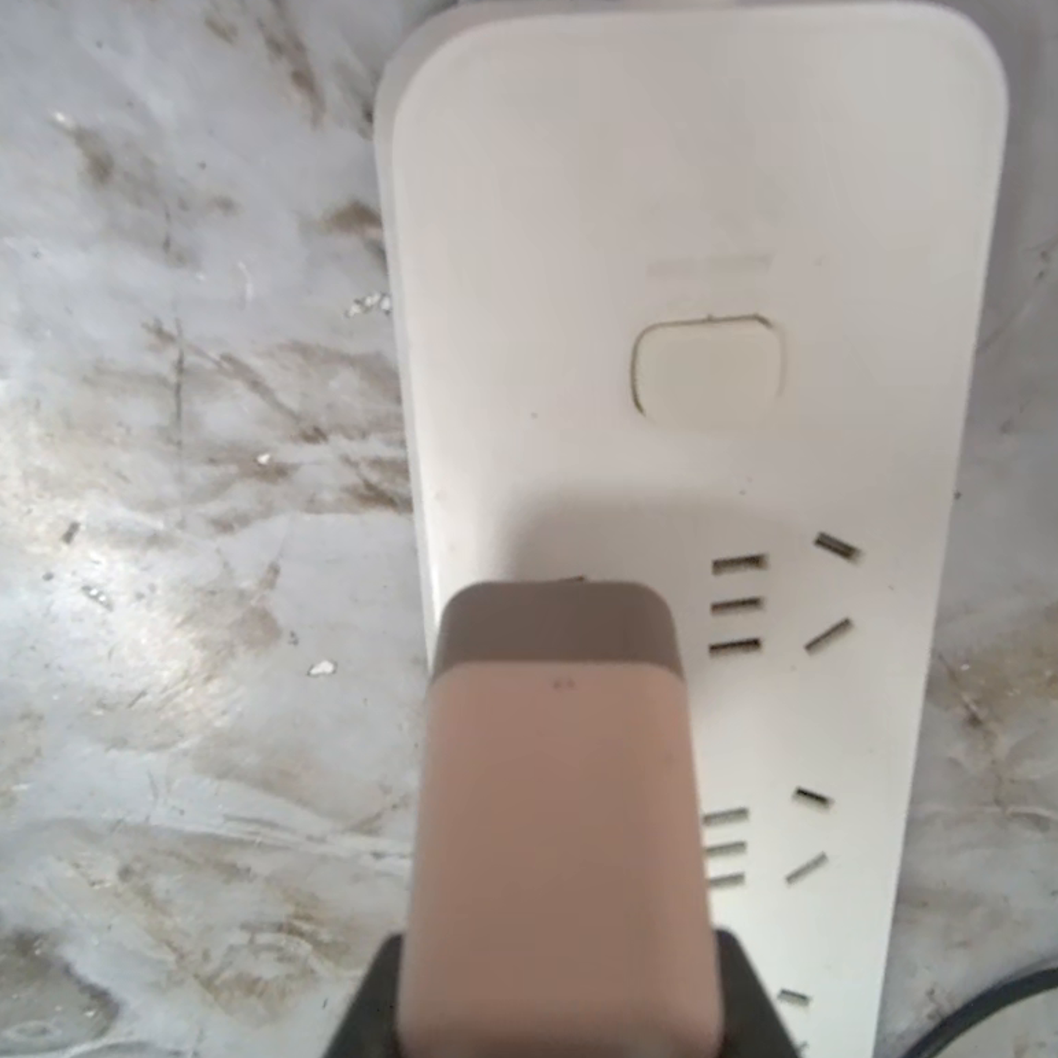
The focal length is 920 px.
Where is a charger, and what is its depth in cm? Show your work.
Pixel: (555, 781)
Edge pixels: (412, 894), (702, 891)
Span in the image = √((702 − 412)² + (894 − 891)²) = 290 px
Physical span ≈ 2.3 cm
Distance from the camera = focal length × physical span / span in the image = 920 × 2.3 / 290 = 7.3 cm
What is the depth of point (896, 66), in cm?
10.4
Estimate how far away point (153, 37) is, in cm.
11.6
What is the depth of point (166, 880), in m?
0.165
